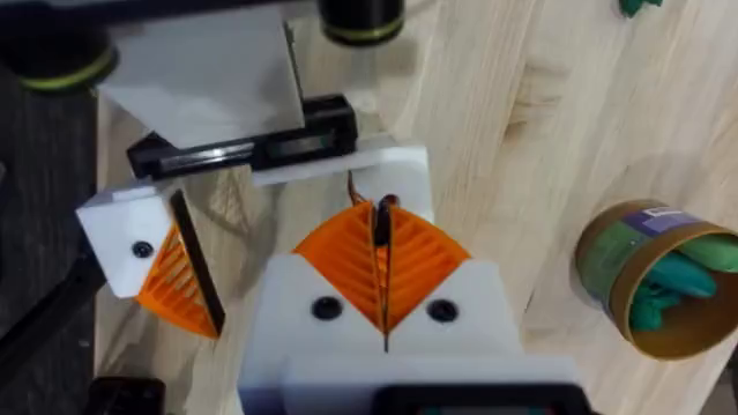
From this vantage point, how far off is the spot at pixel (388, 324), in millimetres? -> 121 mm
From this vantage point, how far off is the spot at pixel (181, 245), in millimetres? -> 227 mm
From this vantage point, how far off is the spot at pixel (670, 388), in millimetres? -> 561 mm
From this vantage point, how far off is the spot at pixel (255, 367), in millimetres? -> 104 mm
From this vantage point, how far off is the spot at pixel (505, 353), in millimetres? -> 104 mm
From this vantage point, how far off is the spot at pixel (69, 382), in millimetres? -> 1484 mm
